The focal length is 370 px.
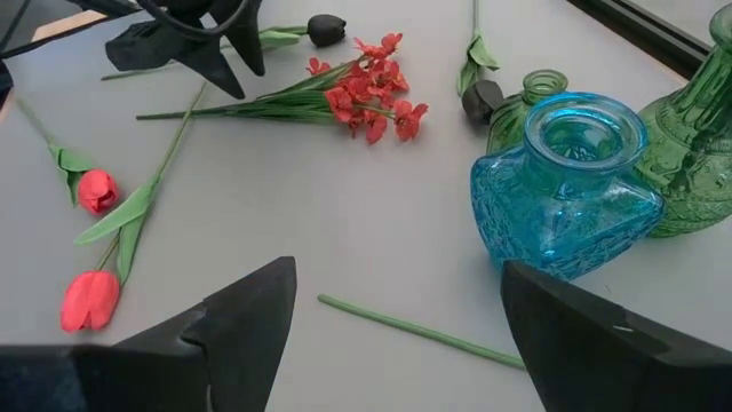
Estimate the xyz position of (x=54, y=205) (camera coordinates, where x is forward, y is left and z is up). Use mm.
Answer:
(379, 324, 2)

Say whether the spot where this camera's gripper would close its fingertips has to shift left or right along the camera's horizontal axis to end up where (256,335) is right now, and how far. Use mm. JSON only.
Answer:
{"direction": "left", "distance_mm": 33}

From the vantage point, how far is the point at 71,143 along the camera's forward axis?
0.43 m

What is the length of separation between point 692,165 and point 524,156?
0.11m

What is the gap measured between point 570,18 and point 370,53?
8.96 inches

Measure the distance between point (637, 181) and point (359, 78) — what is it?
0.820 ft

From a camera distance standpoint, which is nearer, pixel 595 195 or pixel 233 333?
pixel 233 333

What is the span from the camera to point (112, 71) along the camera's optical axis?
0.51 m

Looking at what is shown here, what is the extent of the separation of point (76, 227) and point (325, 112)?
267 mm

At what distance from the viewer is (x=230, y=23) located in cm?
31.3

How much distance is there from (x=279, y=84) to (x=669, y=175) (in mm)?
371

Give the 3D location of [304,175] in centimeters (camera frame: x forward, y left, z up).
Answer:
(34.2, 5.8, 2.9)

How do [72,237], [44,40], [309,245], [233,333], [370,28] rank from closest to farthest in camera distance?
[233,333]
[309,245]
[72,237]
[370,28]
[44,40]

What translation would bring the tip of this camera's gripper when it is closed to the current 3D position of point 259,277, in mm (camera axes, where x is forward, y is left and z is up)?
(-22, 36, 2)

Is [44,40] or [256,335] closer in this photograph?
[256,335]

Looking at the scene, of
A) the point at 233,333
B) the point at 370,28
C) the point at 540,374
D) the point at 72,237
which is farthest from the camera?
the point at 370,28

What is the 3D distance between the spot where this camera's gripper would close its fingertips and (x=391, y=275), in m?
0.17

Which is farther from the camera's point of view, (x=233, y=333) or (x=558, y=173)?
(x=558, y=173)

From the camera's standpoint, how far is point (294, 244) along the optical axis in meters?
0.30

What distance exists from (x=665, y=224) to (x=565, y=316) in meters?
0.20

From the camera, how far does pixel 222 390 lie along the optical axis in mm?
63

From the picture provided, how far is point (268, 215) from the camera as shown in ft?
1.06

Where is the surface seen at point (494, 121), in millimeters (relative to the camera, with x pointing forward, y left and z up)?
(276, -95, 64)

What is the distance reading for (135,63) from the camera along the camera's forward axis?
27.1cm

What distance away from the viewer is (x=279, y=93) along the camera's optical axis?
0.39 m

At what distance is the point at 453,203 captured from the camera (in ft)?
0.98

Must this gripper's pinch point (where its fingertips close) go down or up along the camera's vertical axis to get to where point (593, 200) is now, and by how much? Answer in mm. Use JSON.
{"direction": "up", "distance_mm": 21}
